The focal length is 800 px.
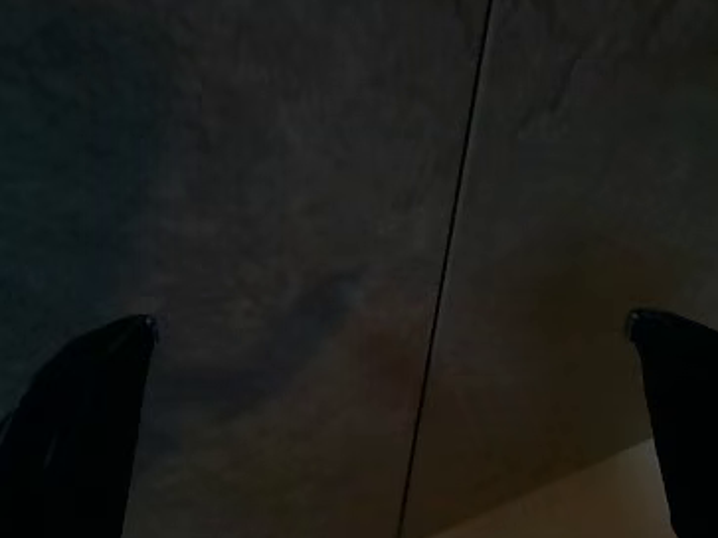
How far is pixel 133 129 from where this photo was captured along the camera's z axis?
0.490 feet

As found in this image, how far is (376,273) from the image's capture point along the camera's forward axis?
24.3 centimetres

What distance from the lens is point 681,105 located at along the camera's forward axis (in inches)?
9.11

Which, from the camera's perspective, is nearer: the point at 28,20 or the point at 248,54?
the point at 28,20

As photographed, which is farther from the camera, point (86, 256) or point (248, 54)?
point (86, 256)

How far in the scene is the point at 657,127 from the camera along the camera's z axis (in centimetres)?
23.7

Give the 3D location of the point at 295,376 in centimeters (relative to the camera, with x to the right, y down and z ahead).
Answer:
(-2.2, 3.8, 28.5)

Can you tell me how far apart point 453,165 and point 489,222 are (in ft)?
0.135

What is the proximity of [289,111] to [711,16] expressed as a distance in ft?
0.372

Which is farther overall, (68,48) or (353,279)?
(353,279)

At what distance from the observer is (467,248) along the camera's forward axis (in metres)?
0.253

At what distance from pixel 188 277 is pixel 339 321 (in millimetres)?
70

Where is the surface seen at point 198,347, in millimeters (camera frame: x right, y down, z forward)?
(-47, 23, 236)

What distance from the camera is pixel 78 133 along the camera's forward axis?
0.144 m

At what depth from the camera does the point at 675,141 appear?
248mm

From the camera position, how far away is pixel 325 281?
23.4 centimetres

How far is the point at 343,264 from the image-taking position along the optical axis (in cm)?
22.9

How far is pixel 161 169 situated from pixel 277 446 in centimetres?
20.3

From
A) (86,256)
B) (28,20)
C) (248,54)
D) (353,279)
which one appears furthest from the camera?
(353,279)

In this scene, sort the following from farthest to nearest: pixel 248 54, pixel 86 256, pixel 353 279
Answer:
pixel 353 279 → pixel 86 256 → pixel 248 54

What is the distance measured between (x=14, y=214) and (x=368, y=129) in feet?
0.255

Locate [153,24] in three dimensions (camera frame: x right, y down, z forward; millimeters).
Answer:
(-34, -41, 131)
